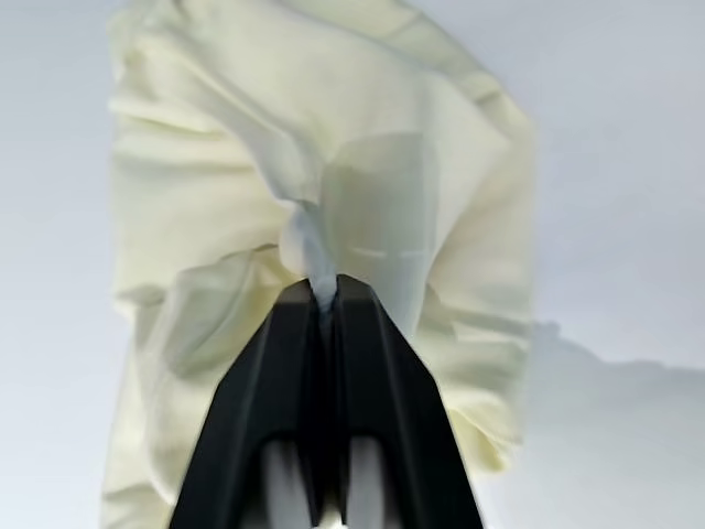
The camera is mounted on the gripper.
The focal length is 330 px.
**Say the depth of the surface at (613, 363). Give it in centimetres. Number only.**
14.2

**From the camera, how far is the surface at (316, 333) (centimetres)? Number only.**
7.2

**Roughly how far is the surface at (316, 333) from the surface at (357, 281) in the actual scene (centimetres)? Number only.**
1.6

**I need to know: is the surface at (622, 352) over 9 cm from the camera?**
Yes

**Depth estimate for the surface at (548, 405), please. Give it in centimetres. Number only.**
14.2

